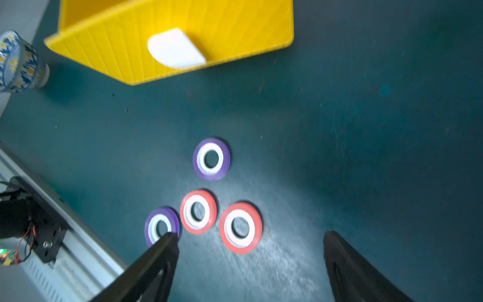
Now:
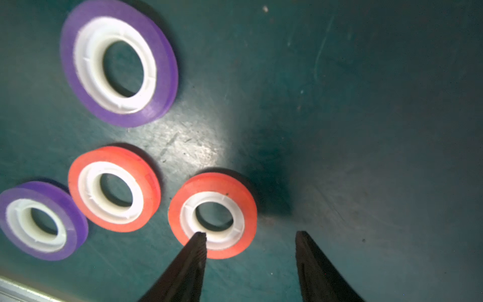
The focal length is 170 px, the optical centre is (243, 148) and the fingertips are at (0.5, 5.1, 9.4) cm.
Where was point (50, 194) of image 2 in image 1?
[170, 213]
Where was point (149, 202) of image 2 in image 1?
[211, 217]
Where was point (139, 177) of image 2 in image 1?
[209, 203]
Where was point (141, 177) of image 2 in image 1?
[210, 203]
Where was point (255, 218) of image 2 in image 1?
[260, 227]
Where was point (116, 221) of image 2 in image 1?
[194, 227]
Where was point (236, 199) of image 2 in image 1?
[251, 215]
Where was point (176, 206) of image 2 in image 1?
[223, 219]
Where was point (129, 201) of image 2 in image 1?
[201, 218]
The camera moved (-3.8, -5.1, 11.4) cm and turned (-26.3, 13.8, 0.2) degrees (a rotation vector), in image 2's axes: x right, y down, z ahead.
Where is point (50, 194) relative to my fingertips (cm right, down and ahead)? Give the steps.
Match in image 1: (170, 213)
Lens distortion: small
Without the rotation = (170, 213) rotated by (26.3, -13.8, -0.2) degrees = (122, 135)
Disparity in x = 122 - 50 = 72 px
Pixels from centre = 122 - 243 = -121 px
Depth = (focal length * move right - pixels from centre * move ahead) / disparity = (170 * (-3.8) - (-121) * 11.4) / 72 = (-646 - (-1379.4)) / 72 = 733.4 / 72 = 10.2 cm
Right of the camera ~ -11.7 cm
Down from the camera ~ 2.6 cm
From the fingertips = (right, down, depth) - fingertips = (-11.7, 2.6, 10.2) - (0.5, 5.1, 9.4) = (-12.2, -2.5, 0.8) cm
Would closing now pinch that exact spot? no
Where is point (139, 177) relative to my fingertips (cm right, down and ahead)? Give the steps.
Match in image 1: (209, 203)
Lens distortion: small, but non-square pixels can throw off triangulation
Estimated depth ~ 9.9 cm
Right of the camera = (x - centre x) * depth / focal length = (139 - 243) * 9.9 / 170 = -6.1 cm
Down from the camera = (y - centre y) * depth / focal length = (177 - 148) * 9.9 / 170 = 1.7 cm
From the fingertips = (right, down, depth) - fingertips = (-6.1, 1.7, 9.9) - (0.5, 5.1, 9.4) = (-6.6, -3.4, 0.5) cm
Would closing now pinch that exact spot? no
